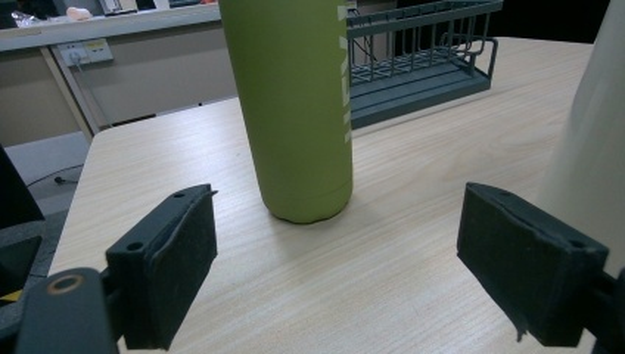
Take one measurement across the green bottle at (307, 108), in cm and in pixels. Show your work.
Real span ~ 6.5 cm
Edges: (243, 112), (347, 107)
Span in the image = sqrt((347 - 243)**2 + (112 - 107)**2) = 104 px
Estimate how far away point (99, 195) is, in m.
0.30
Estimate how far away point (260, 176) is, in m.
0.23
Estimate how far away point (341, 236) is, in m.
0.22
